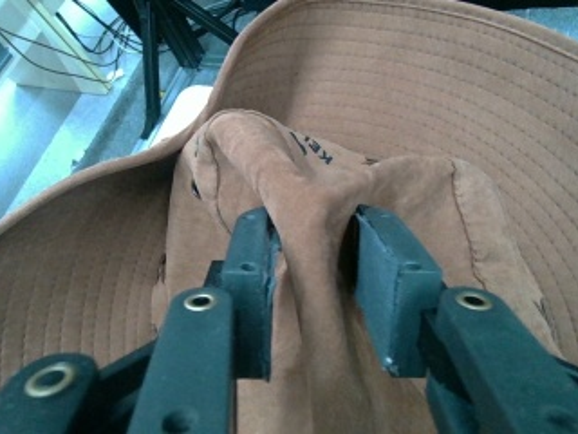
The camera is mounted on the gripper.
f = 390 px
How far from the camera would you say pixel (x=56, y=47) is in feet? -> I'd say 4.2 ft.
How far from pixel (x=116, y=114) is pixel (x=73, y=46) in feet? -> 0.9 ft
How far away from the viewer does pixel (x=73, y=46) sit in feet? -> Depth: 4.4 ft.
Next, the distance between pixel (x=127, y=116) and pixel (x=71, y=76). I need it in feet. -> Somewhere around 1.0 ft.
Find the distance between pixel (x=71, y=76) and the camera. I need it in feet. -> Maybe 4.9 ft.
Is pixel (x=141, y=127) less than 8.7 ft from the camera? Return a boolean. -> True
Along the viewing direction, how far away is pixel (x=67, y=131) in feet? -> 4.9 ft or so.
